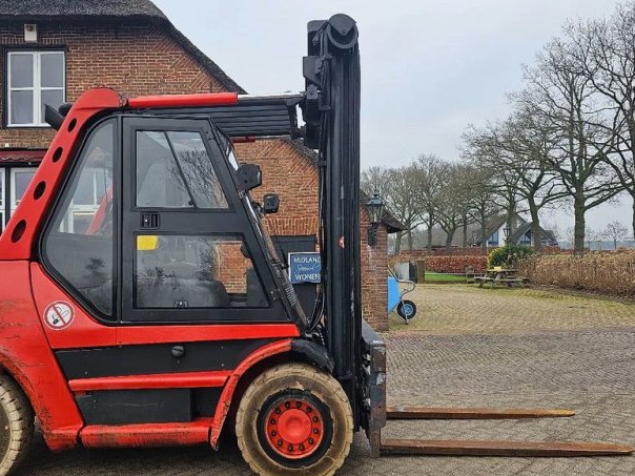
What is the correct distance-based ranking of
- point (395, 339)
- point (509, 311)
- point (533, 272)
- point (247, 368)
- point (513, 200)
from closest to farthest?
point (247, 368) < point (395, 339) < point (509, 311) < point (533, 272) < point (513, 200)

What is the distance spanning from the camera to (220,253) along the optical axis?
3699mm

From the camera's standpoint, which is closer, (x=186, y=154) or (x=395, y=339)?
(x=186, y=154)

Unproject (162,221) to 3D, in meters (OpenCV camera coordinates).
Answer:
(-1.01, -0.11, 3.60)

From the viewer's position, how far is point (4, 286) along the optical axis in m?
3.55

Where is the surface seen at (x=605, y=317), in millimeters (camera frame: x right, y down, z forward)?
(7253, 2014, 14588)

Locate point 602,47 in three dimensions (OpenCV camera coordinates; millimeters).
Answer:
(13056, -8730, 26240)

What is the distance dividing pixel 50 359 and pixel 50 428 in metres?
0.43

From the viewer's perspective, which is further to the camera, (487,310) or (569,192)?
(569,192)

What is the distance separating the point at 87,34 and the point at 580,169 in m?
24.0

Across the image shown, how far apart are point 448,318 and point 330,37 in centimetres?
1187

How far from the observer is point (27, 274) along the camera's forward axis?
357 centimetres

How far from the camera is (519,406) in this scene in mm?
5963

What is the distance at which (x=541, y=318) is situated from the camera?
14566 mm

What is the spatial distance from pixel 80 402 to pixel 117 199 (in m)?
1.33

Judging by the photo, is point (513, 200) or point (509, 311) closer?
point (509, 311)

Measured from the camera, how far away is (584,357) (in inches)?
354

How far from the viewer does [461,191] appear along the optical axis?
34554 mm

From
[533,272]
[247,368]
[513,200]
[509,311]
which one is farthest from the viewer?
[513,200]

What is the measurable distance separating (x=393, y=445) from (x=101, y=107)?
3.14m

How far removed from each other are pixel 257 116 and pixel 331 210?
91cm

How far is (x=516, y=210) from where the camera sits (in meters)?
33.0

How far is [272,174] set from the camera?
447 inches
